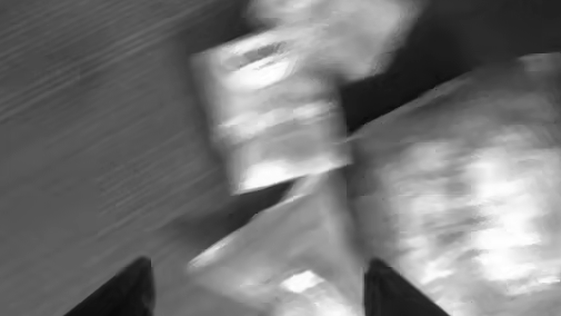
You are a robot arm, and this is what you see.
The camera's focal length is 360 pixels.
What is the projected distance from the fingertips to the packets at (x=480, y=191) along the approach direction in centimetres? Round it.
About 8 cm.
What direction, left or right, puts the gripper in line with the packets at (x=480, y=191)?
Right, as far as I can tell.
